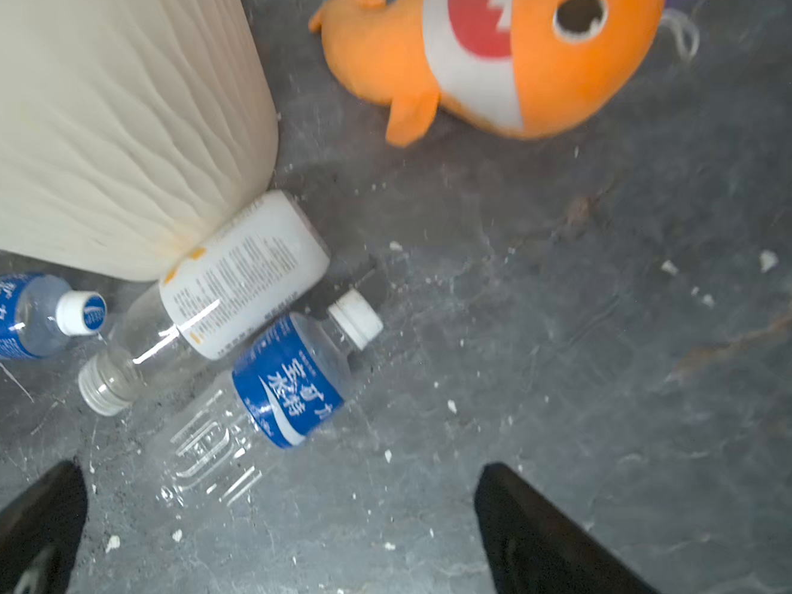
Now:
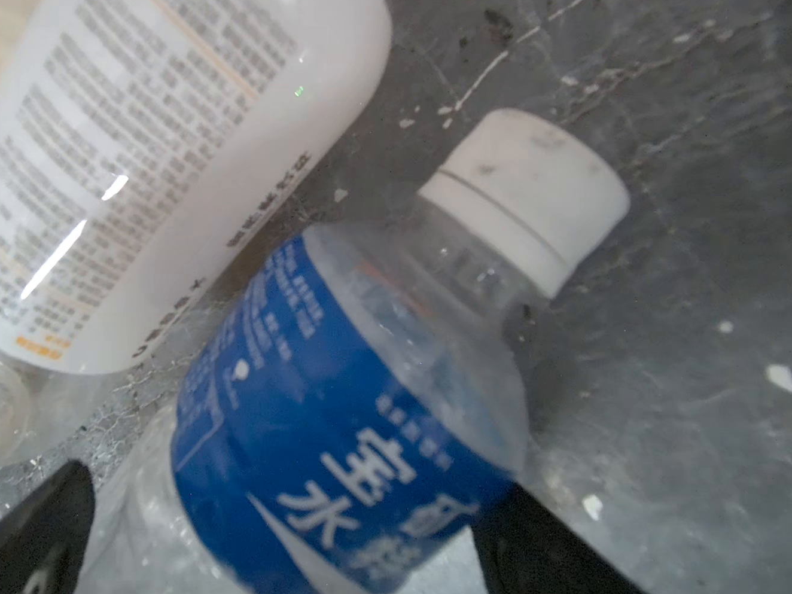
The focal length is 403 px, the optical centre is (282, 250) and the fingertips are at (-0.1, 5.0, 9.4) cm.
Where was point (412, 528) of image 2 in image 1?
[302, 393]
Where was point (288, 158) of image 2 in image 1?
[290, 292]
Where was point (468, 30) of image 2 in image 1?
[362, 259]
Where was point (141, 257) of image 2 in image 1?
[238, 313]
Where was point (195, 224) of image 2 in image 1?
[257, 306]
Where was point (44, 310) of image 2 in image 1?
[203, 324]
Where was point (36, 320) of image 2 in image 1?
[199, 327]
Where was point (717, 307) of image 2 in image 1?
[433, 376]
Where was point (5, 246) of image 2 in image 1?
[199, 300]
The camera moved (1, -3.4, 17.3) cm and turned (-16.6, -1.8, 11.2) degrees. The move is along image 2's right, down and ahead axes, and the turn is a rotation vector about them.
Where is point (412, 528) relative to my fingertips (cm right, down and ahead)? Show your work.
In image 1: (302, 393)
Lens distortion: small
Without the rotation = (302, 393) rotated by (16.6, 1.8, -11.2) degrees = (328, 264)
Shift in y = 264 - 528 = -264 px
Pixels from centre = 264 - 250 = 14 px
Depth = (focal length × move down - pixels from centre × move ahead) / shift = (403 × (-3.4) - 14 × 17.3) / (-264) = (-1370.2 - 242.2) / (-264) = -1612.4 / (-264) = 6.1 cm
Right of the camera ≈ 2.0 cm
Down from the camera ≈ 4.0 cm
Offset = (right, down, depth) - fingertips = (2.0, 4.0, 6.1) - (-0.1, 5.0, 9.4) = (2.1, -1.0, -3.3) cm
Would the fingertips close on that exact spot? no
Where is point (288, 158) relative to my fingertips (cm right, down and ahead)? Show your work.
In image 1: (290, 292)
Lens distortion: small, but non-square pixels can throw off triangulation
Depth ≈ 8.3 cm
Right of the camera = (x - centre x) × depth / focal length = (288 - 282) × 8.3 / 403 = 0.1 cm
Down from the camera = (y - centre y) × depth / focal length = (158 - 250) × 8.3 / 403 = -1.9 cm
Offset = (right, down, depth) - fingertips = (0.1, -1.9, 8.3) - (-0.1, 5.0, 9.4) = (0.2, -6.9, -1.1) cm
Would the fingertips close on that exact spot? no
